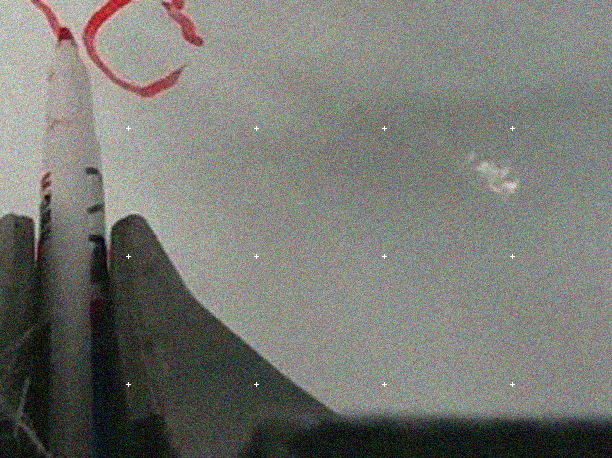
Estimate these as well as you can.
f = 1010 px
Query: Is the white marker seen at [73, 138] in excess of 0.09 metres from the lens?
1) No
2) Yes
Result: 2
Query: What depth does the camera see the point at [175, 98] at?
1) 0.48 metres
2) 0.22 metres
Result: 2
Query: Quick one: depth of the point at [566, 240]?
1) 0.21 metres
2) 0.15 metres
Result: 1
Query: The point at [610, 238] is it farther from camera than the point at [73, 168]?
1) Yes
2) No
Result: 1
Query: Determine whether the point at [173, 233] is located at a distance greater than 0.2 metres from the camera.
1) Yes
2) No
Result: 1
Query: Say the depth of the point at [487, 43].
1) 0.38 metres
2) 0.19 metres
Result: 2
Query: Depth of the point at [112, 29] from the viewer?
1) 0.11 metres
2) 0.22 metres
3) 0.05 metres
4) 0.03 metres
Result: 2
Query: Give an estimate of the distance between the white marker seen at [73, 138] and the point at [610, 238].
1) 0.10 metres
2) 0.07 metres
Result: 1
